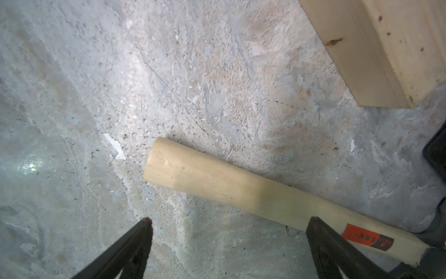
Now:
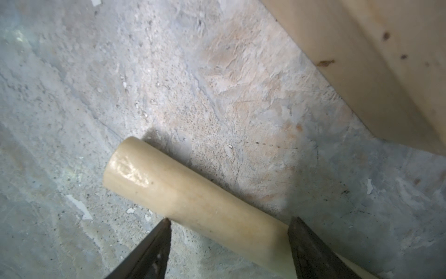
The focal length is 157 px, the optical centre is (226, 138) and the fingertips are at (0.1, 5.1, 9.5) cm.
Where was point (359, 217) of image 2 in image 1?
[343, 170]
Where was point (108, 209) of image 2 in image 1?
[142, 150]
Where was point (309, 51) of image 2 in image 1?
[322, 32]
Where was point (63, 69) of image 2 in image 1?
[124, 14]
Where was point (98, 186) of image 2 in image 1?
[137, 127]
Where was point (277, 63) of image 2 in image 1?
[298, 39]
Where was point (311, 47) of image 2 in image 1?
[325, 29]
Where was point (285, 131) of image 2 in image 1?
[298, 94]
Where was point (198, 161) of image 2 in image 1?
[229, 112]
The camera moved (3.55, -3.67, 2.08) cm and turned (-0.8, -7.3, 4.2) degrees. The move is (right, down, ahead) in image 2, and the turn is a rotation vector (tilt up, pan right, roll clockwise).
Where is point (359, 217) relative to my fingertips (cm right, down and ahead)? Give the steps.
In image 1: (343, 170)
Lens distortion: small
Without the rotation = (343, 170) rotated by (0.8, 7.3, -4.2) degrees = (380, 161)
Parallax in y = 161 - 217 = -56 px
Pixels from centre = 161 - 138 = 23 px
Depth = (focal length × move down - pixels from centre × move ahead) / parallax = (157 × (-3.67) - 23 × 2.08) / (-56) = (-576.19 - 47.84) / (-56) = -624.03 / (-56) = 11.1 cm
Right of the camera ≈ 9.4 cm
Down from the camera ≈ 5.3 cm
Offset = (right, down, depth) - fingertips = (9.4, 5.3, 11.1) - (0.1, 5.1, 9.5) = (9.3, 0.2, 1.6) cm
Between the fingers? no
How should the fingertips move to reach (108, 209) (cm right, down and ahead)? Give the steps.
In image 1: (142, 150)
Lens distortion: small
Without the rotation = (142, 150) rotated by (0.8, 7.3, -4.2) degrees = (167, 152)
Parallax in x = 167 - 108 = 59 px
Pixels from centre = 167 - 226 = -59 px
Depth = (focal length × move right - pixels from centre × move ahead) / parallax = (157 × 3.55 - (-59) × 2.08) / 59 = (557.35 - (-122.72)) / 59 = 680.07 / 59 = 11.5 cm
Right of the camera ≈ -8.7 cm
Down from the camera ≈ 4.9 cm
Offset = (right, down, depth) - fingertips = (-8.7, 4.9, 11.5) - (0.1, 5.1, 9.5) = (-8.8, -0.2, 2.0) cm
Between the fingers? no
